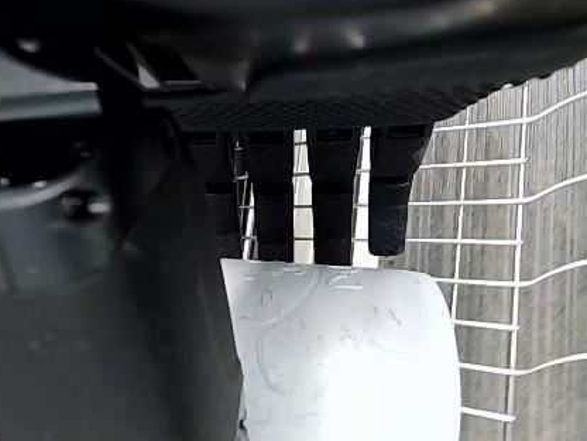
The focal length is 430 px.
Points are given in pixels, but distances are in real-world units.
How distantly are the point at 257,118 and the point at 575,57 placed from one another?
5.5 cm

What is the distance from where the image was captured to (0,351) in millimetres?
51

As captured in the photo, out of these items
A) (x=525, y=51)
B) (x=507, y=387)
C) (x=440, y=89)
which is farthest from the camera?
(x=507, y=387)

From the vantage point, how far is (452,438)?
0.339 ft

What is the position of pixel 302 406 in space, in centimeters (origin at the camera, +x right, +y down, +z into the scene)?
(0.2, 4.5, 10.1)

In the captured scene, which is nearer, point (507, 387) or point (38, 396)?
point (38, 396)

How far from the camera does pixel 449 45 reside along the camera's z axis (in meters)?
0.053

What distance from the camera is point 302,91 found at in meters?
0.067

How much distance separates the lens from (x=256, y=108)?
8.6 cm

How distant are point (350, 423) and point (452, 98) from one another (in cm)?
7.7

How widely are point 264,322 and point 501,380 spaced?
0.200 m

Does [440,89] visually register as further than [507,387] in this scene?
No

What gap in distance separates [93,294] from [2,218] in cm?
1.3

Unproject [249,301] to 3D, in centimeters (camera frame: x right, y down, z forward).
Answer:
(-1.2, 2.2, 11.2)

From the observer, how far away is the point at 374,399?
0.102 meters

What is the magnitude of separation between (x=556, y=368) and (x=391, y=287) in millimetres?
175

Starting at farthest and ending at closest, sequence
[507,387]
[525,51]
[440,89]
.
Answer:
[507,387] > [440,89] > [525,51]

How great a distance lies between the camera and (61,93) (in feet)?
0.167

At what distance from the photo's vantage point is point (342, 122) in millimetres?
93

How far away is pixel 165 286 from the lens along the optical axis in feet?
0.193

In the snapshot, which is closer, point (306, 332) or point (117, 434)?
point (117, 434)

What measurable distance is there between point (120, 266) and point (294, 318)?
0.065 meters

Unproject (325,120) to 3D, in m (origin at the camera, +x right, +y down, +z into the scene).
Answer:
(0.007, -0.021, 0.092)
